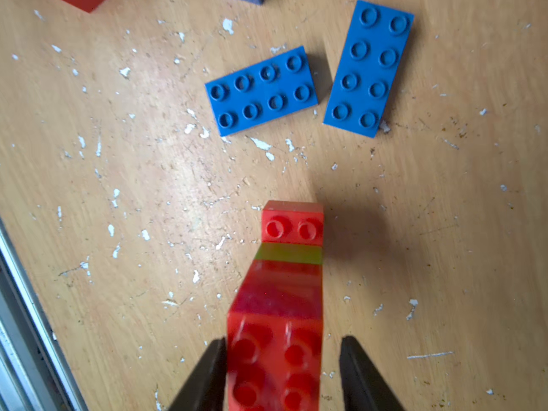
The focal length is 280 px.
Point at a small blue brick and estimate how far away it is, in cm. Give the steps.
Location: (378, 26)
Opposite edges: (340, 60), (394, 76)
Span in pixels = √((394 - 340)² + (76 - 60)²) = 56 px
Real span ≈ 3.1 cm
Depth = focal length · real span / span in pixels = 280 · 3.1 / 56 = 15.5 cm
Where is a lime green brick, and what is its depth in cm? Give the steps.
Location: (291, 253)
Opposite edges: (258, 250), (321, 255)
Span in pixels = √((321 - 258)² + (255 - 250)²) = 63 px
Real span ≈ 2.9 cm
Depth = focal length · real span / span in pixels = 280 · 2.9 / 63 = 12.9 cm
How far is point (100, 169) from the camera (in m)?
0.21
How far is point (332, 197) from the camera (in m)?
0.19
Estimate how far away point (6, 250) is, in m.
0.27
